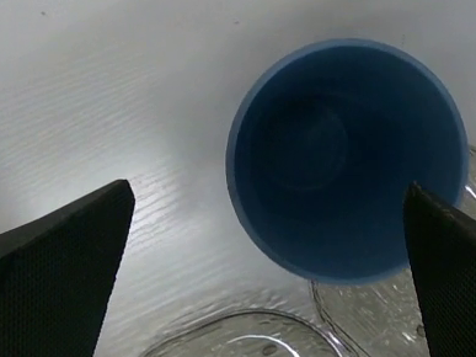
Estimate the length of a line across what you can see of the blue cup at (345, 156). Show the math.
Physical span ≈ 8.6 cm
Edge pixels: (266, 253), (421, 64)
Span in pixels = √((421 − 266)² + (253 − 64)²) = 244 px
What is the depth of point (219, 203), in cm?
29.1
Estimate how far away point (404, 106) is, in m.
0.21
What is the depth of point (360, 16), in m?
0.30
